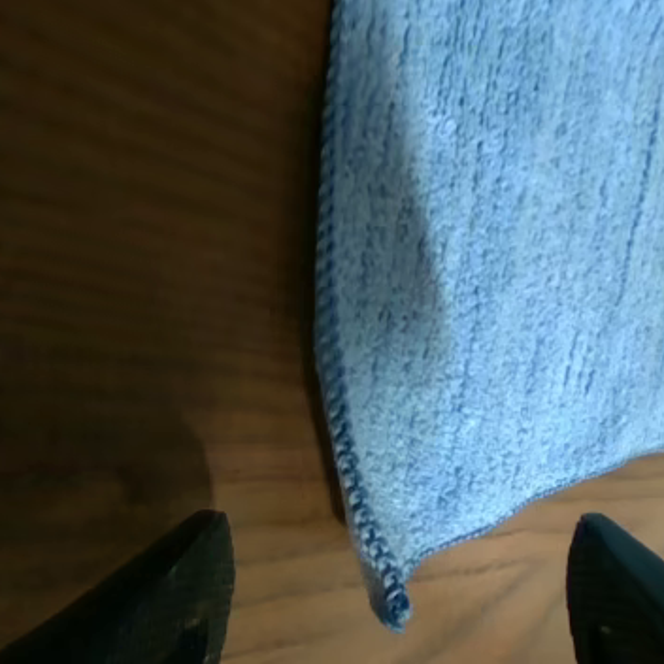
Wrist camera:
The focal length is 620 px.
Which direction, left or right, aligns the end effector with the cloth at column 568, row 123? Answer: right
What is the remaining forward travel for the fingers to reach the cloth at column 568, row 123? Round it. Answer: approximately 0.09 m
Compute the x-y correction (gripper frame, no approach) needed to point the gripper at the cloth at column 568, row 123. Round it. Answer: right by 0.04 m, up by 0.05 m
